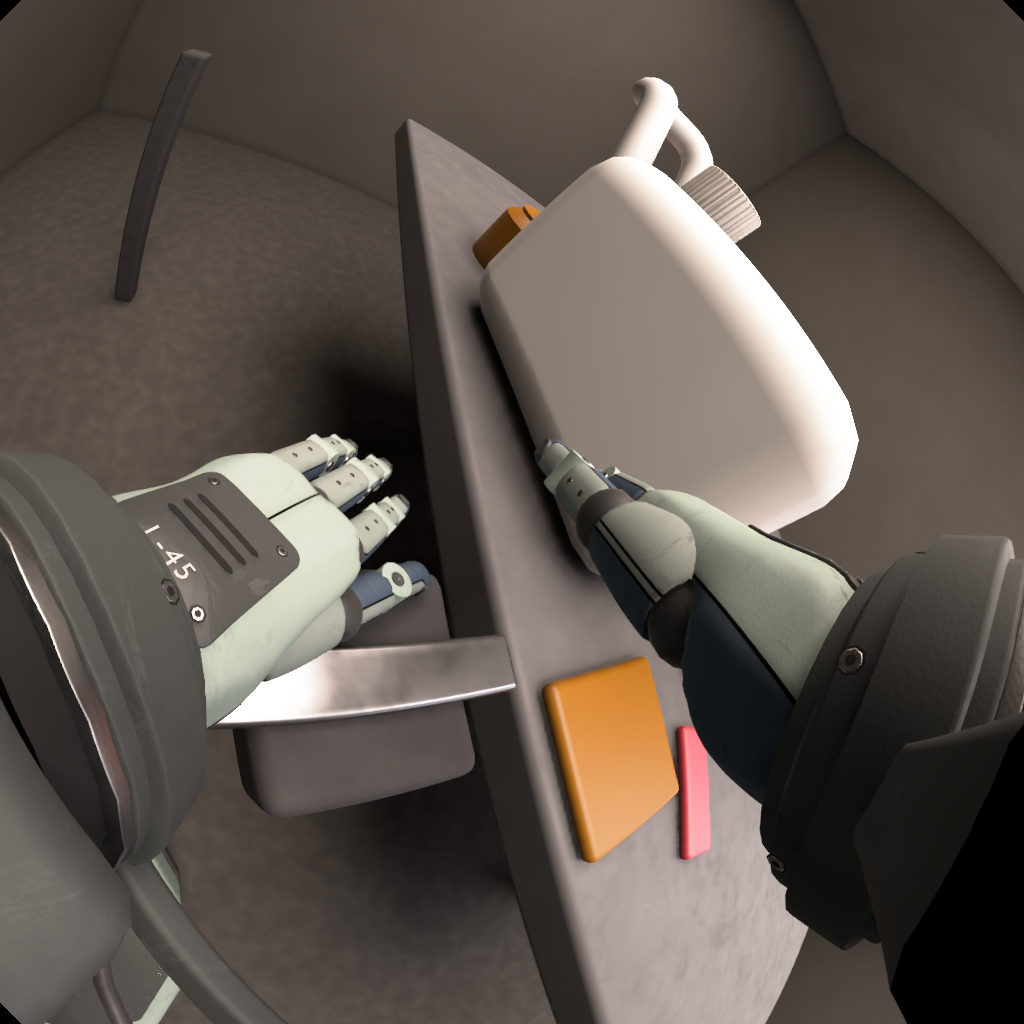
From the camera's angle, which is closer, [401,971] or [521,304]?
[521,304]

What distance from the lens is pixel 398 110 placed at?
139.2 cm

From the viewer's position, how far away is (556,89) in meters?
1.41

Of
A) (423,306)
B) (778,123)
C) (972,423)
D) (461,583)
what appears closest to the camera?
(461,583)

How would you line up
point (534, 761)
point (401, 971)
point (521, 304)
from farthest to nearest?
point (401, 971) > point (521, 304) > point (534, 761)

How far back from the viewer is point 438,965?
0.58m

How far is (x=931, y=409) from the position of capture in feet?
4.43

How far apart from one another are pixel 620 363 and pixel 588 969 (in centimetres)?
42.9

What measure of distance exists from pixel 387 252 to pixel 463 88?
0.99m

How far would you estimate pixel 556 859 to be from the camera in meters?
0.20

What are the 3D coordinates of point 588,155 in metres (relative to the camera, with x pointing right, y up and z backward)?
(0.437, 2.039, -1.822)

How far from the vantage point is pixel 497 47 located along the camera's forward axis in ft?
3.79

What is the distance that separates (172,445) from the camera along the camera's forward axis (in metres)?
0.75

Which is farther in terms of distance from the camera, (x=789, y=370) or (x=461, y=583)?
(x=461, y=583)

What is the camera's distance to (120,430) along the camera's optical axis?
0.66 m

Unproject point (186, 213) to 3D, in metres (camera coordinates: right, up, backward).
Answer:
(-1.172, 1.075, -0.948)

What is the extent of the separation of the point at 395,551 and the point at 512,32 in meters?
2.37

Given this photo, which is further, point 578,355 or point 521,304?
point 521,304

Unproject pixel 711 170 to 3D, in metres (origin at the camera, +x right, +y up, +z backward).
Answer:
(0.186, 0.319, -0.278)

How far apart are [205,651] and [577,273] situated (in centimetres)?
34.0

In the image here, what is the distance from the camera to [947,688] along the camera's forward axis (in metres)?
0.02

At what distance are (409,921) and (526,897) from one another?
0.80m

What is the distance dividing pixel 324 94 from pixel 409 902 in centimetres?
297.7
